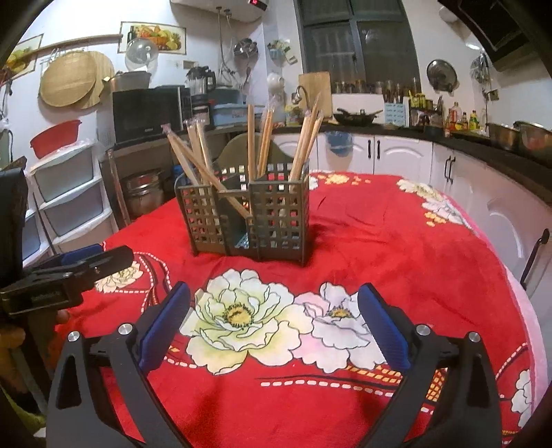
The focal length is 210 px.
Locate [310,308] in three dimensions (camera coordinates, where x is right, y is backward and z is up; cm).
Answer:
(3.6, -19.7, -8.1)

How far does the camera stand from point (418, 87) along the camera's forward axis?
1.21m

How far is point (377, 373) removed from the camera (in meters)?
0.12

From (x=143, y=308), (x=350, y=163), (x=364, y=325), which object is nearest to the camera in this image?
(x=364, y=325)

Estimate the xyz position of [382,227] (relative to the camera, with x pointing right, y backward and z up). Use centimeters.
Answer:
(17.2, -30.5, -0.1)

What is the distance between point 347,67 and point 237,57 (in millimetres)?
1058

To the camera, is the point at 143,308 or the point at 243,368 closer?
the point at 243,368

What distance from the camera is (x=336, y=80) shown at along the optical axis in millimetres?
1655

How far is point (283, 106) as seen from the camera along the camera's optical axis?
1873mm

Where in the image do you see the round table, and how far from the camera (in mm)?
[447, 275], 192 mm

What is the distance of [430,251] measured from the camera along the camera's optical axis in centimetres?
23.3

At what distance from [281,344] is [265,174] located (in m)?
0.22

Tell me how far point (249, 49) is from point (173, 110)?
114.6cm

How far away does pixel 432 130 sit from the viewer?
1123 mm

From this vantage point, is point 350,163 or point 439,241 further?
point 350,163

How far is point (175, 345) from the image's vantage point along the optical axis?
159 mm

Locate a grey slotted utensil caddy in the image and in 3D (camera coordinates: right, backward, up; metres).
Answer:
(276, 221), at (0.003, -0.253, 0.007)

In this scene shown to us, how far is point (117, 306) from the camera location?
20.1 cm

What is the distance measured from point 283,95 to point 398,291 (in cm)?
213.5
